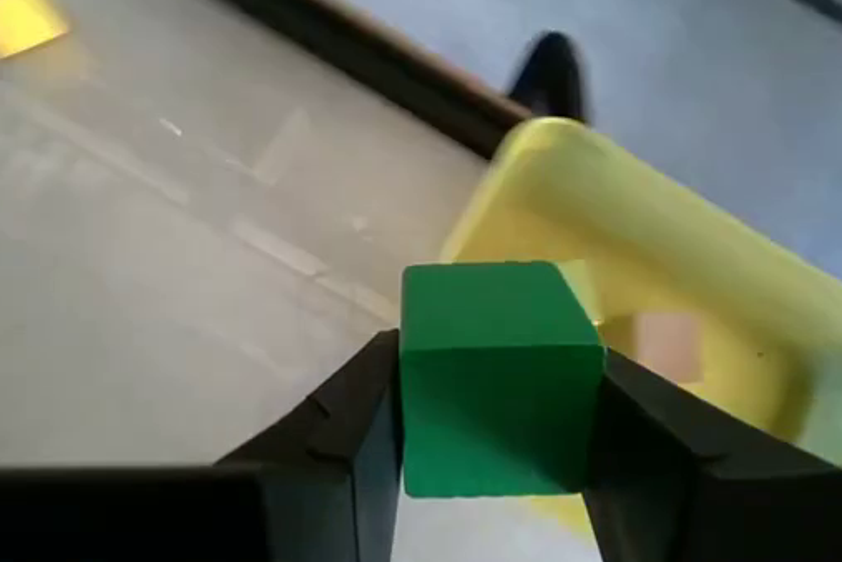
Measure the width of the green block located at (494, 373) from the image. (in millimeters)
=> 31 mm
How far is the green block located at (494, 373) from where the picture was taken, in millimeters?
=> 82 mm
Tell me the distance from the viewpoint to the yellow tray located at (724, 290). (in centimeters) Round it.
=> 23 cm
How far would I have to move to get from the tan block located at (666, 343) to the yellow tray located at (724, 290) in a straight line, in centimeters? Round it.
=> 4 cm
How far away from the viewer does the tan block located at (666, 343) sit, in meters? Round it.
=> 0.22 m
